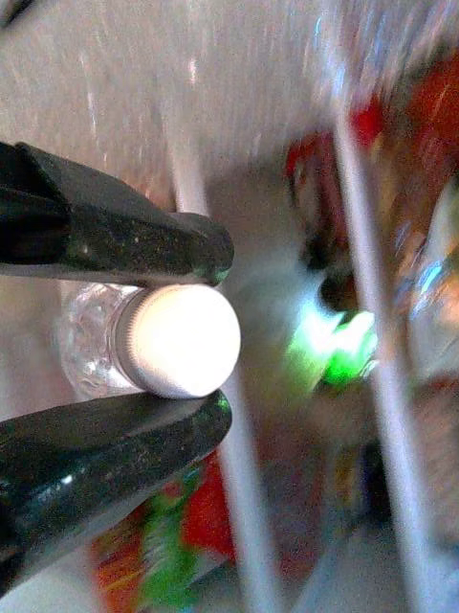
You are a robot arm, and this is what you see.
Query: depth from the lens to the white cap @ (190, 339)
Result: The white cap @ (190, 339) sits about 8.4cm away.
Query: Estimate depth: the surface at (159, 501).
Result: Looks like 43.3cm.
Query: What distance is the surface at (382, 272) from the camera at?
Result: Roughly 23.3cm from the viewpoint.
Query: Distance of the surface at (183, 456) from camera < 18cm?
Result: yep
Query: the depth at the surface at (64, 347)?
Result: Around 11.3cm.
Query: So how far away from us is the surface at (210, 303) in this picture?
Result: 8.7cm from the camera.
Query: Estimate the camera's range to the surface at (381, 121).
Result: It's roughly 24.0cm from the lens.
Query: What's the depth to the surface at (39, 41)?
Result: Depth: 23.6cm.
